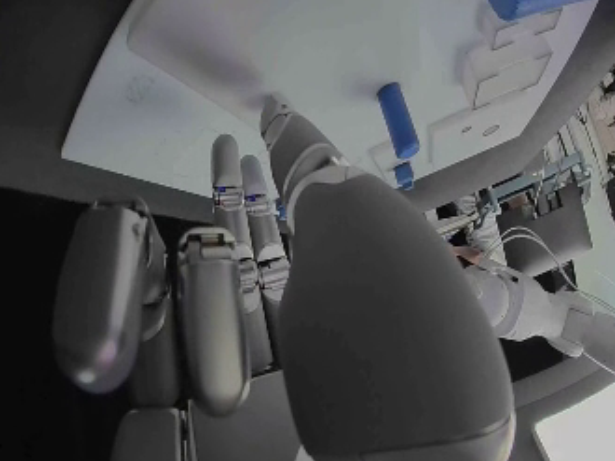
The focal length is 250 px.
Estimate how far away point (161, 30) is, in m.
0.09
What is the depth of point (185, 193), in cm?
22.3
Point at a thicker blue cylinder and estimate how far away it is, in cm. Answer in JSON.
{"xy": [392, 99], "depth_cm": 14.8}
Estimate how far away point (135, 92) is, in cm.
11.2
